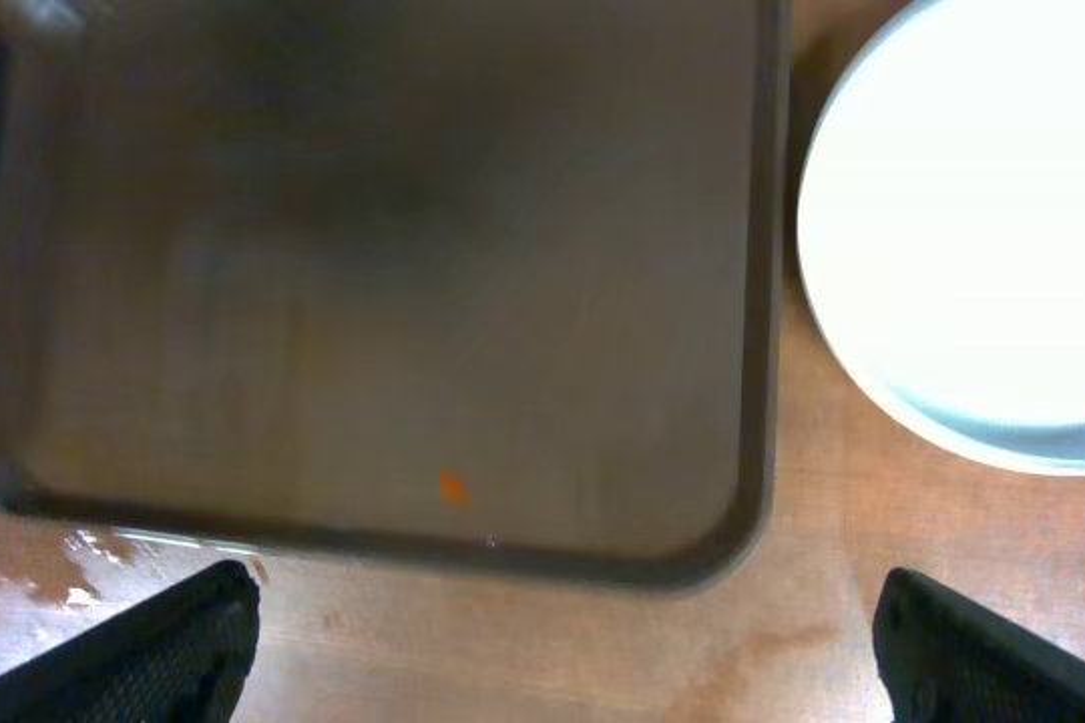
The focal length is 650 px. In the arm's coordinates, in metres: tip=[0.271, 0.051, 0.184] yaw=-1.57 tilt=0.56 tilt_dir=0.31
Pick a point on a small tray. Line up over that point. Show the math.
Small tray: at (360, 244)
Going straight down, the gripper lands at: (647, 486)
Gap right in the image: about -0.139 m
Gap up in the image: about 0.114 m
Image right, in the arm's axes = (cos(yaw), sin(yaw)) = (cos(-1.57), sin(-1.57)) = (0.001, -1.000)
Image up, in the arm's axes = (-sin(yaw), cos(yaw)) = (1.000, 0.001)
Move = gap right * image right + gap up * image up = -0.139 * (0.001, -1.000) + 0.114 * (1.000, 0.001) = (0.114, 0.139) m
New position = tip + move = (0.271, 0.051) + (0.114, 0.139) = (0.385, 0.190) m
Distance to move = sqrt(0.114^2 + 0.139^2) = 0.180 m
Lined up to begin with (within 0.02 m)? 0.180 >= 0.02, so no
